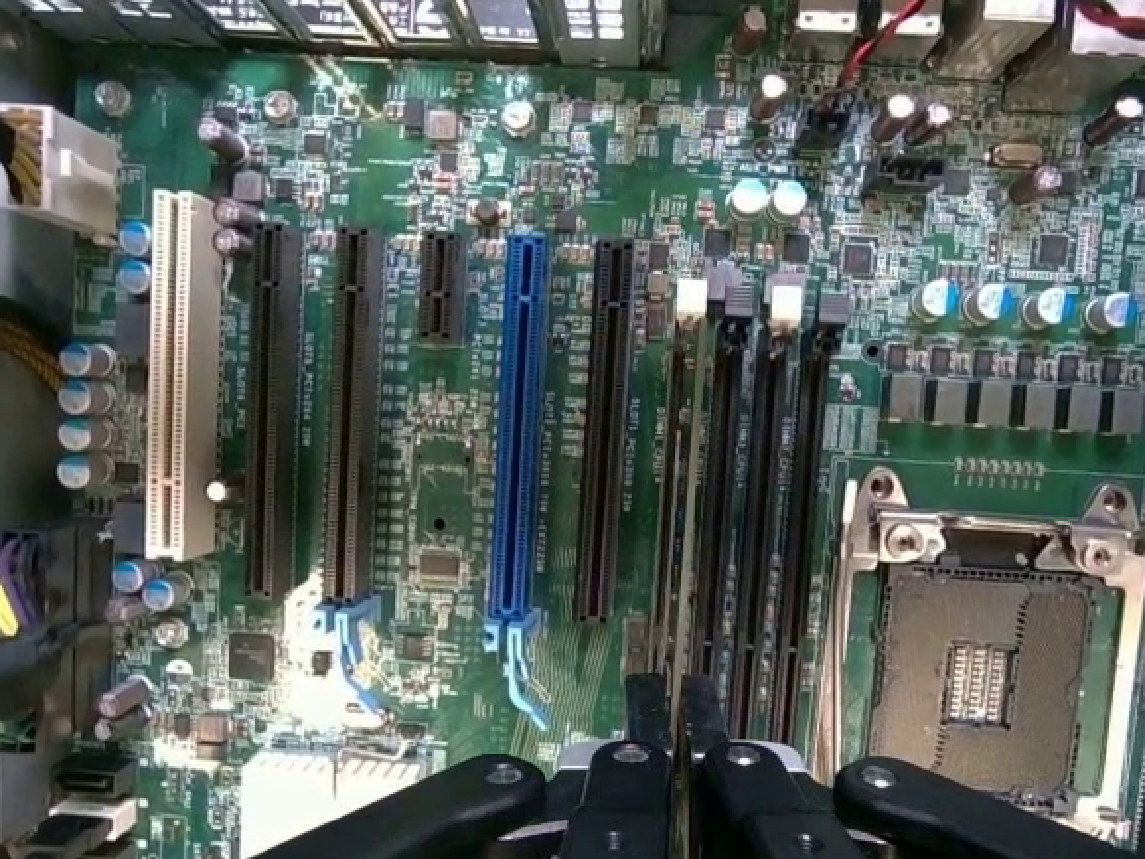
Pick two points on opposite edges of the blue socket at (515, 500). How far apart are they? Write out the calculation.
True size: about 10.8 cm
Edges: (515, 235), (515, 703)
Size in the image = 703 - 235 = 468 px
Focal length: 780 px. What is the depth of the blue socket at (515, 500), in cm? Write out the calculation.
Distance from the camera = focal length * true size / size in the image = 780 * 10.8 / 468 = 18.0 cm
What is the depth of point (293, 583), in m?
0.195
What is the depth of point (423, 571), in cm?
19.4
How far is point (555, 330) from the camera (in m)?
0.188
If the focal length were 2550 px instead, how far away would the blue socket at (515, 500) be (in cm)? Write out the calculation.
Distance from the camera = focal length * true size / size in the image = 2550 * 10.8 / 468 = 58.8 cm
